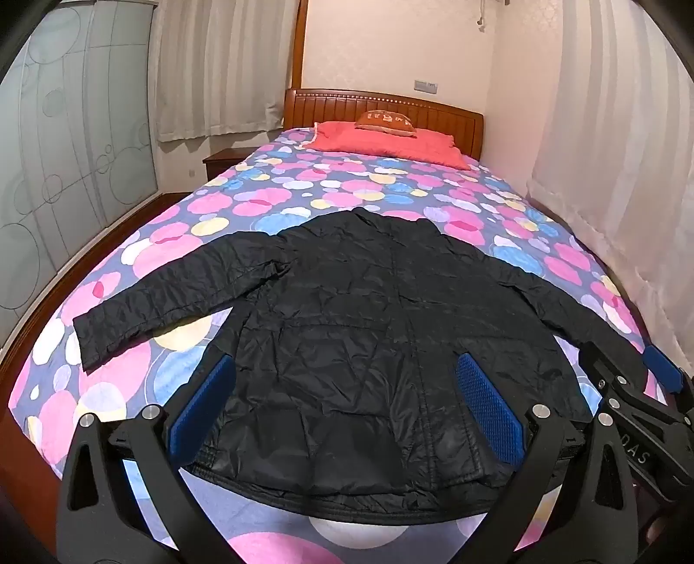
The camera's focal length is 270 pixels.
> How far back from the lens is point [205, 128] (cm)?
160.8 cm
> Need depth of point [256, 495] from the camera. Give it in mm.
182 mm
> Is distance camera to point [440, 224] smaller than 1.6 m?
Yes
